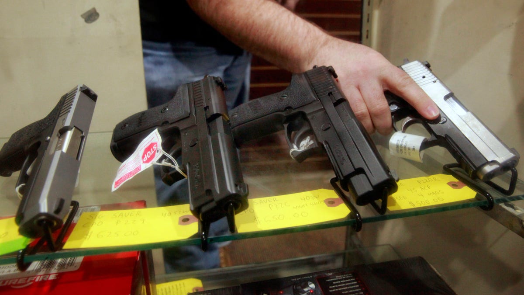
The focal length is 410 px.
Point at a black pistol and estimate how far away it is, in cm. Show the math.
Pixel: (195, 148)
Opposite edges: (167, 103), (235, 229)
Apparent span = sqrt((235 - 167)^2 + (229 - 103)^2) = 143 px
True span ≈ 15.9 cm
Depth = focal length * true span / apparent span = 410 * 15.9 / 143 = 45.6 cm
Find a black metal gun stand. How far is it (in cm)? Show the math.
Pixel: (47, 239)
Opposite edges: (18, 266), (79, 205)
Apparent span = sqrt((79 - 18)^2 + (266 - 205)^2) = 86 px
True span ≈ 7.6 cm
Depth = focal length * true span / apparent span = 410 * 7.6 / 86 = 36.2 cm
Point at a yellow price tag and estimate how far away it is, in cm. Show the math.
Pixel: (132, 227)
Opposite edges: (70, 234), (196, 220)
Apparent span = sqrt((196 - 70)^2 + (234 - 220)^2) = 127 px
True span ≈ 11.8 cm
Depth = focal length * true span / apparent span = 410 * 11.8 / 127 = 38.1 cm
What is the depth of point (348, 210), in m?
0.41
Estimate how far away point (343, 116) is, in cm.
46.7
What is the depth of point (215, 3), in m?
0.58
